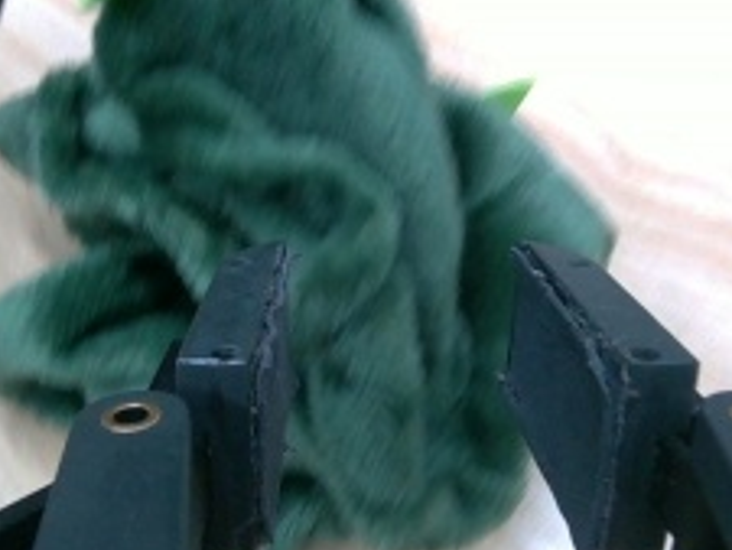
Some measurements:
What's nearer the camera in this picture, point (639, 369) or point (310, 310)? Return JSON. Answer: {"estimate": "point (639, 369)"}
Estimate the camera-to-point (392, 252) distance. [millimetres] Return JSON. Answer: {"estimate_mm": 129}
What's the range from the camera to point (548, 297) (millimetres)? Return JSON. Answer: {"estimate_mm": 90}
